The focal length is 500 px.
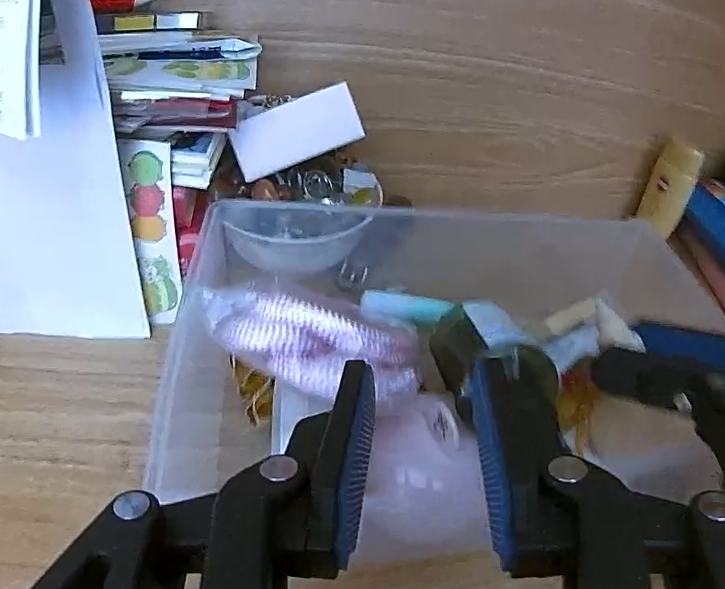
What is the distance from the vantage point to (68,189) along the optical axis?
0.20m

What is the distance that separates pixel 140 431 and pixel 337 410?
0.539ft

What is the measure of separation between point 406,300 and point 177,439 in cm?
16.0

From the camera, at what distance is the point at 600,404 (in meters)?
0.19

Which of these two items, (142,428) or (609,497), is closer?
(609,497)

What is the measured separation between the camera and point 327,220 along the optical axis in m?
0.25

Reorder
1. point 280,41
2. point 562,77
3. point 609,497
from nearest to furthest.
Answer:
point 609,497, point 280,41, point 562,77

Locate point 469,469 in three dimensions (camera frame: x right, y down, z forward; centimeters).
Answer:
(4.0, 6.9, 18.1)

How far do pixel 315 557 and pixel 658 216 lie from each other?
1.378 ft

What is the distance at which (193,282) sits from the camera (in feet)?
0.65

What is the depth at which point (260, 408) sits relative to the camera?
0.723 ft

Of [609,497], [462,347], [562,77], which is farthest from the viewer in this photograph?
[562,77]

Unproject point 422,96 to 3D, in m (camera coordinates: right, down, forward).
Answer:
(0.041, -0.139, 0.327)

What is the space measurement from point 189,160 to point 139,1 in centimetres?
11.1

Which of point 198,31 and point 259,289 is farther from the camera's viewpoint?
point 198,31

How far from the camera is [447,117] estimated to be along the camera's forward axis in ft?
1.11

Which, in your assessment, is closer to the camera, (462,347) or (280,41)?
(462,347)

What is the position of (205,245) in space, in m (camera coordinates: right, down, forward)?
(-0.071, -0.021, 0.215)

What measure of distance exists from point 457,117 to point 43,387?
32.5 cm

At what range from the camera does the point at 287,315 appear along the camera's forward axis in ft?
0.54

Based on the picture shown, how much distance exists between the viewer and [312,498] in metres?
0.08

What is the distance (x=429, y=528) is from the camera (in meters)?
0.18

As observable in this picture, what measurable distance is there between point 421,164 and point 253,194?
0.15 m
